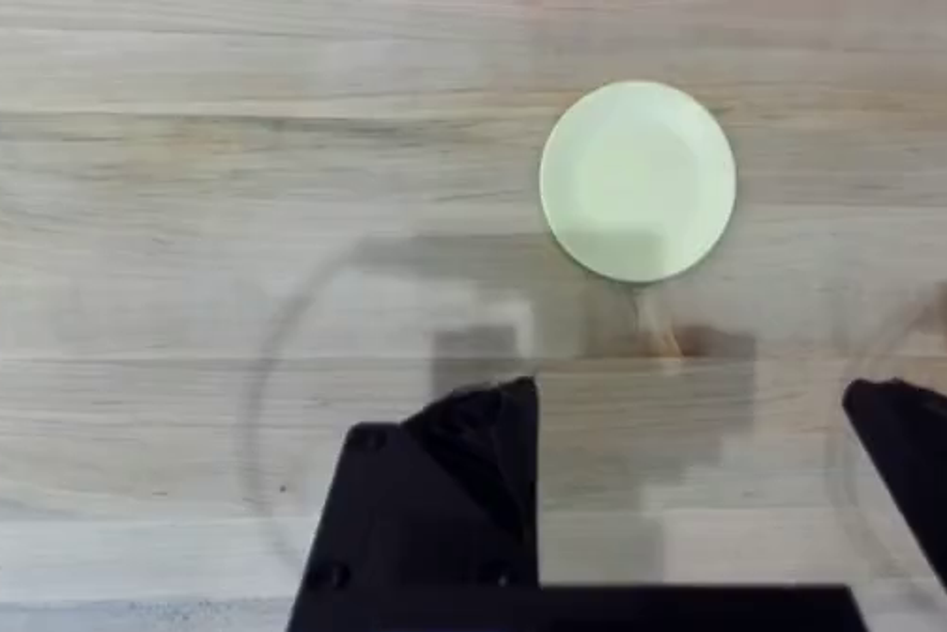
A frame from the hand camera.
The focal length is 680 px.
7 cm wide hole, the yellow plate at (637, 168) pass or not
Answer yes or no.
No.
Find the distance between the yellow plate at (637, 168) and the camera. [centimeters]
40.4
